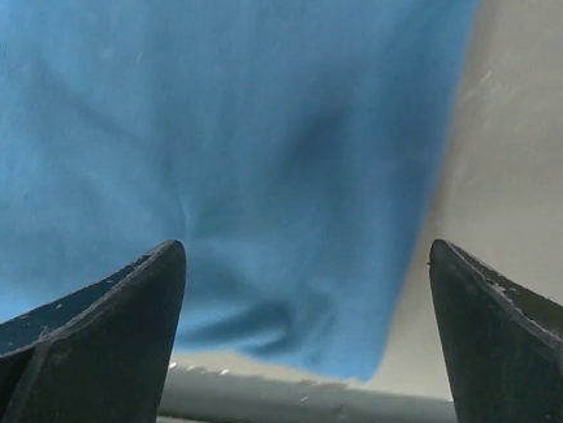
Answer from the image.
I need to know which is nearer the camera, the spot at (342, 348) or the spot at (164, 355).
Answer:
spot at (164, 355)
From the camera, how far is the spot at (90, 146) (millimeters)? No need to be exact. Just the number.
Answer:
161
The spot at (157, 63) — depth (millimeters)? No need to be exact. Just the number.
Answer:
148
If I'm looking through this camera, how far away is the spot at (85, 86) (millimeters)? No need to be exact. Just the number.
Answer:
154
How far do you reckon the spot at (85, 86) is from the spot at (82, 29) (millimeters)? No need to be exact. Just the number.
Answer:
17
